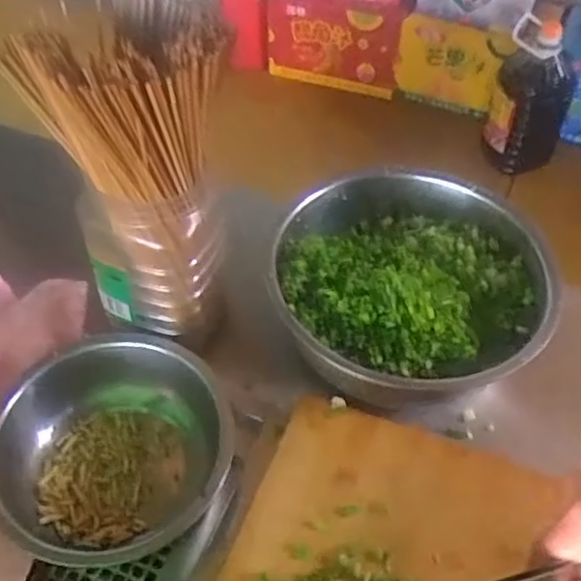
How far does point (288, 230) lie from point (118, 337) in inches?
6.94

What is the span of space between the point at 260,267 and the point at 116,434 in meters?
0.67

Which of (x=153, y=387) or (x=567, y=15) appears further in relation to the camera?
(x=567, y=15)

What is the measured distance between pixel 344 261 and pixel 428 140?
1515 millimetres

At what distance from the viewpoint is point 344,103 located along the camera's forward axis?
6.187 ft

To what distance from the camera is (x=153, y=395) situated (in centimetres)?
57.9

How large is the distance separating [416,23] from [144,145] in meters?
1.29

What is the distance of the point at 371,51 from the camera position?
1820 mm

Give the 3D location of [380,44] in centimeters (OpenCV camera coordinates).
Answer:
(24.3, -66.3, 181.2)

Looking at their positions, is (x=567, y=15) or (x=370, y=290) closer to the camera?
(x=370, y=290)

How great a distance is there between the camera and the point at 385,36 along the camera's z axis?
5.921 feet

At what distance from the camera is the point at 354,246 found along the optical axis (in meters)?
0.62

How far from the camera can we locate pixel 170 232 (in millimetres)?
493

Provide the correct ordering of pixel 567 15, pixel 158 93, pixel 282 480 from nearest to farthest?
pixel 158 93 → pixel 282 480 → pixel 567 15

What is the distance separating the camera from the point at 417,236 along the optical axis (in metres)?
0.64

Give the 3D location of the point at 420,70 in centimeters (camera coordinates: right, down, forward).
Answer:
(32.6, -55.5, 169.1)

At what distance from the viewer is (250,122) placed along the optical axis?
1.76 metres

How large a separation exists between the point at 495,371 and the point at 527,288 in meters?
0.11

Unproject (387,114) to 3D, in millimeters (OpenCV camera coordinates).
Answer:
(276, -502, 1915)

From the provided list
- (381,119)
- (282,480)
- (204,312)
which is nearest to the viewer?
(282,480)

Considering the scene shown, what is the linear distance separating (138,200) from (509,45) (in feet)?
4.79

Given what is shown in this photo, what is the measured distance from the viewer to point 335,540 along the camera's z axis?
50.1cm

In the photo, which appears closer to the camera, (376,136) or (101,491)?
(101,491)
